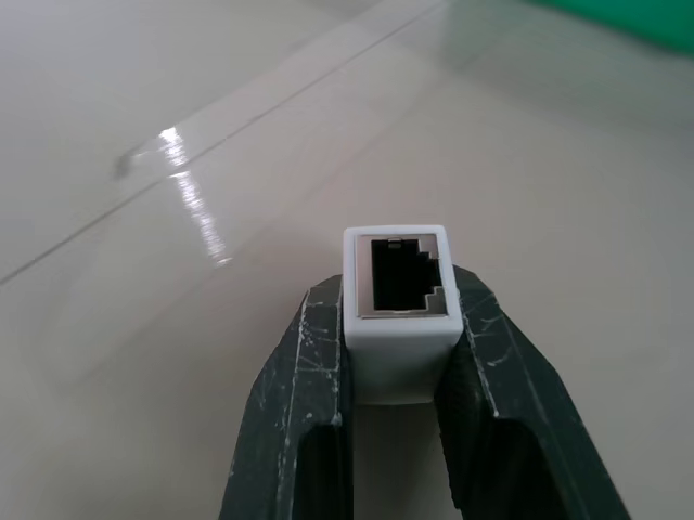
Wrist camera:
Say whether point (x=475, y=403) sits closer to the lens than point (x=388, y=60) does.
Yes
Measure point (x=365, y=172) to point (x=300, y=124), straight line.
A string stretched from point (x=365, y=172) to point (x=300, y=124) would measure 3.3 centimetres.
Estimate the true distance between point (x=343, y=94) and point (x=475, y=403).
Going straight from point (x=343, y=94) to point (x=475, y=403) covers 12.9 centimetres.
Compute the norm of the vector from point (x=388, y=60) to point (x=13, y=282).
In the real scene, point (x=388, y=60) and point (x=13, y=282) are separated by 14.7 centimetres, point to point.
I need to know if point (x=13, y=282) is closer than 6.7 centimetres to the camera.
No
